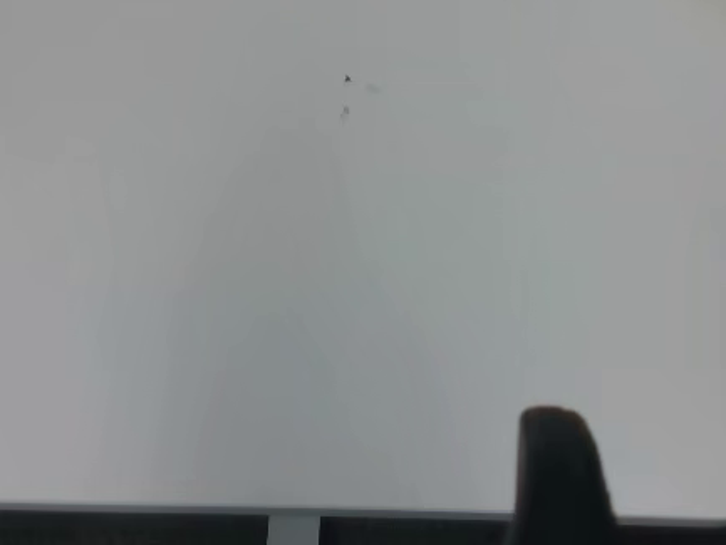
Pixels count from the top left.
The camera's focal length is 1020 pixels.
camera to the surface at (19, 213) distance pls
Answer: 21.2 inches
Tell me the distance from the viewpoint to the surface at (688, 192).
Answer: 20.7 inches
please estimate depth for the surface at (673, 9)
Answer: 22.5 inches
